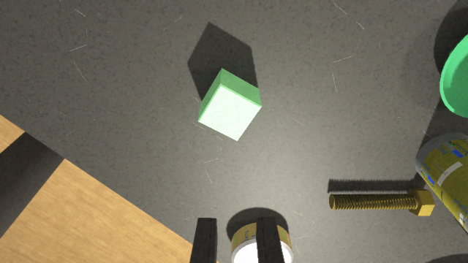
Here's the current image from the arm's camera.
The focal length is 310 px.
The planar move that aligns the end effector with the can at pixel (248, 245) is 1 inch to the right and 8 inches down.
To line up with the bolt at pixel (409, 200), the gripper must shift right.
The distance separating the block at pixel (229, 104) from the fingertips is 6 inches.
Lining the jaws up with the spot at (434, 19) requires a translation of 7 inches to the right and 3 inches up.
